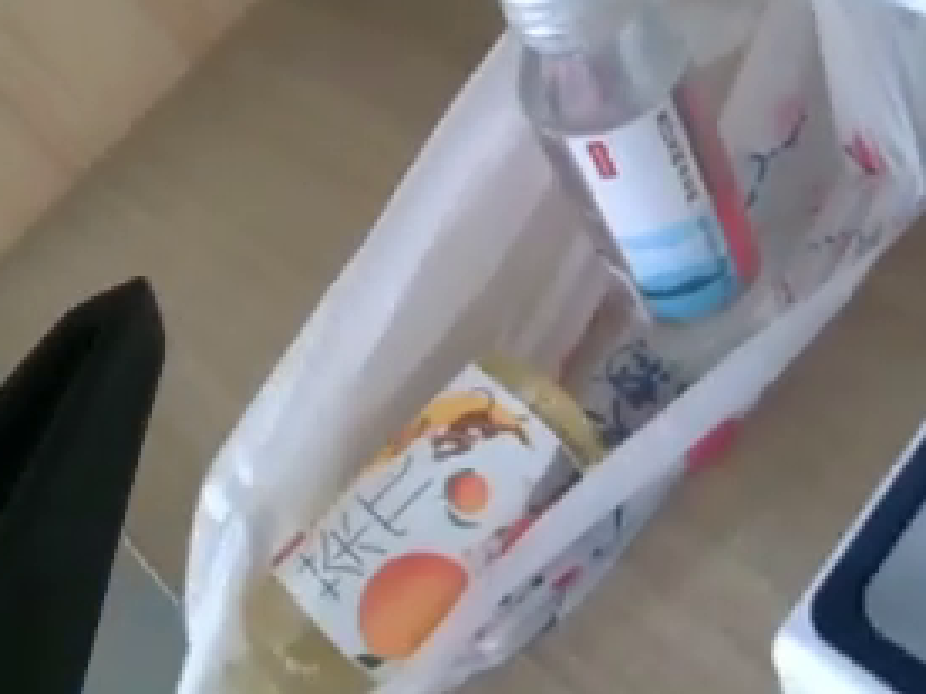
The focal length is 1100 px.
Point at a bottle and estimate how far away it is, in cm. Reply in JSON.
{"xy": [617, 112], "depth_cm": 35.5}
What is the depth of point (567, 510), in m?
0.39
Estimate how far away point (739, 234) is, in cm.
42.3
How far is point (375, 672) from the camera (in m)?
0.40
